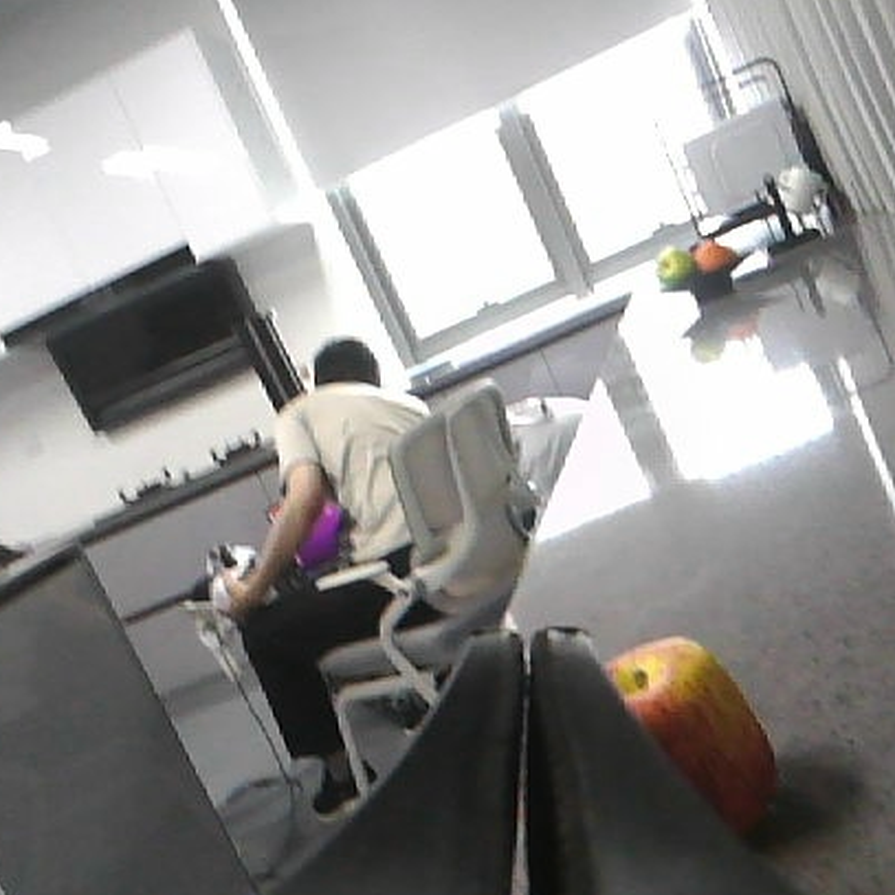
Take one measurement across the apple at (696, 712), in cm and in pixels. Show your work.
Physical size: about 7.0 cm
Opposite edges: (641, 644), (768, 801)
Size in the image = sqrt((768 - 641)^2 + (801 - 644)^2) = 202 px
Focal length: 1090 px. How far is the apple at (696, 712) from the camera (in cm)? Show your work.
Depth = focal length * physical size / size in the image = 1090 * 7.0 / 202 = 37.8 cm
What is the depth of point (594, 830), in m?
0.082
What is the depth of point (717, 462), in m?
0.924
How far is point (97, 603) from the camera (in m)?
2.289
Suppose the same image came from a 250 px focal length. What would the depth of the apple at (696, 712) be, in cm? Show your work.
Depth = focal length * physical size / size in the image = 250 * 7.0 / 202 = 8.7 cm
